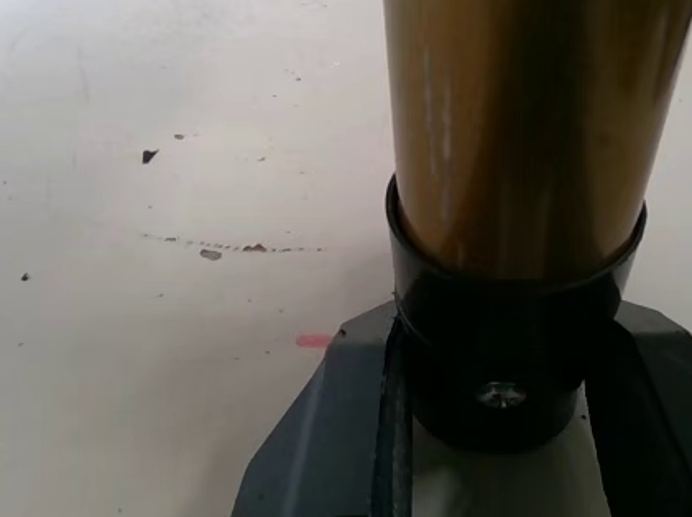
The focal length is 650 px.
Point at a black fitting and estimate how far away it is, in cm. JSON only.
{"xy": [495, 352], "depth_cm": 7.3}
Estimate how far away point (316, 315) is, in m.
0.10
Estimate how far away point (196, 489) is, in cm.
8.3
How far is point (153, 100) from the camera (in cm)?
14.0
